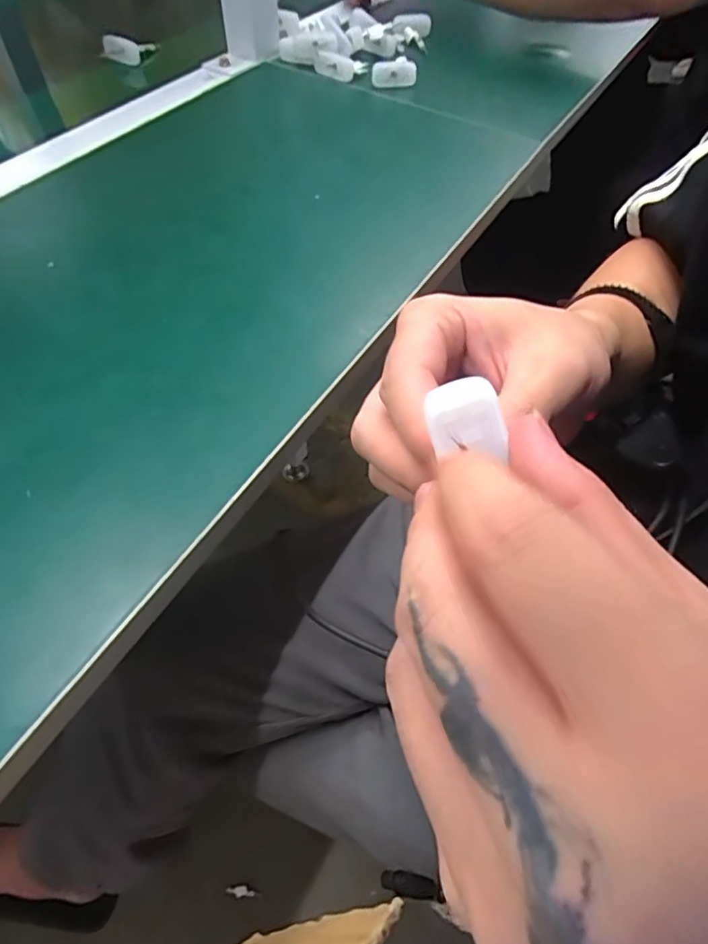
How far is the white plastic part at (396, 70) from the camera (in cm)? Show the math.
Edge pixels: (371, 72), (416, 72)
Physical span ≈ 4.4 cm
Apparent span = 416 − 371 = 45 px
Focal length ≈ 530 px
Distance from the camera = focal length × physical span / apparent span = 530 × 4.4 / 45 = 51.8 cm
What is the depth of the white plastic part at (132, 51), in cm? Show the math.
Edge pixels: (102, 38), (156, 50)
Physical span ≈ 5.8 cm
Apparent span = √((156 − 102)² + (50 − 38)²) = 55 px
Distance from the camera = focal length × physical span / apparent span = 530 × 5.8 / 55 = 55.9 cm
